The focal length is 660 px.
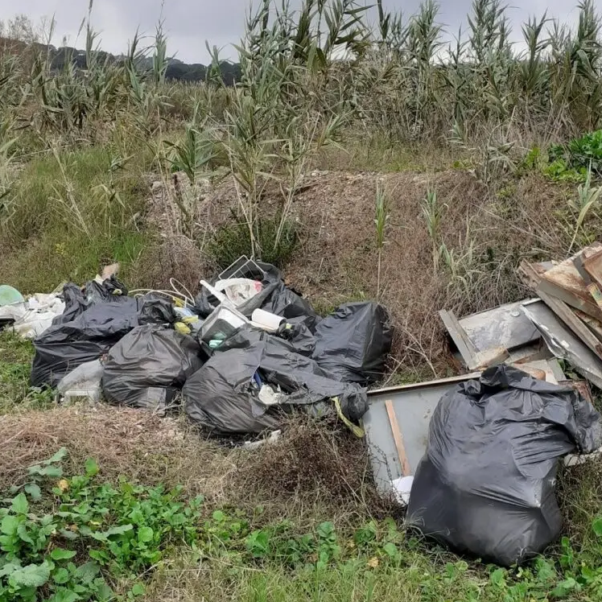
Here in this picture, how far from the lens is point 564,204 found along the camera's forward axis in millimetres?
5229

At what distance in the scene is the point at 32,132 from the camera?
30.3 ft

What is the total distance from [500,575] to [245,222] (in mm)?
4427

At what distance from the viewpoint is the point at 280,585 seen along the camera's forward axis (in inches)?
89.9

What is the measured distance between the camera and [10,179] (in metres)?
7.68

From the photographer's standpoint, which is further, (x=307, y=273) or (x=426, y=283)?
(x=307, y=273)

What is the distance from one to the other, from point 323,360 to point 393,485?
1217 mm

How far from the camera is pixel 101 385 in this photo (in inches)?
164

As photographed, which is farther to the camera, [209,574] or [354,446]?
[354,446]

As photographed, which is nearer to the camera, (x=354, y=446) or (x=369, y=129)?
(x=354, y=446)

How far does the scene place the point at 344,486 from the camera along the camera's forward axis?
312 centimetres

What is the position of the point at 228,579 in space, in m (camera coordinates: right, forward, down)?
(-0.26, 2.45, 1.02)

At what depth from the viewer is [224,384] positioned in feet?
12.1

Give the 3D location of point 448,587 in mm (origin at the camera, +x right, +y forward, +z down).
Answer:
(564, 2516, 1094)

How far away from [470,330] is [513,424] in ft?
5.23

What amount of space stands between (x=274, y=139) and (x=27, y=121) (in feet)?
15.8

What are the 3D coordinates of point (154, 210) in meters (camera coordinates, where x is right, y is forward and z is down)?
(-1.62, 7.46, -1.01)

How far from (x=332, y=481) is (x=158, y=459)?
2.77 feet

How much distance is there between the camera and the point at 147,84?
24.5 ft

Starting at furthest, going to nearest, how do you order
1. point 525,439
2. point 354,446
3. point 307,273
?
1. point 307,273
2. point 354,446
3. point 525,439

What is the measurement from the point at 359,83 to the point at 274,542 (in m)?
6.50

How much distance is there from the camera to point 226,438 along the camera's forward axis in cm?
361

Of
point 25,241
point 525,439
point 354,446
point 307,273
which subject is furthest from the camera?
point 25,241
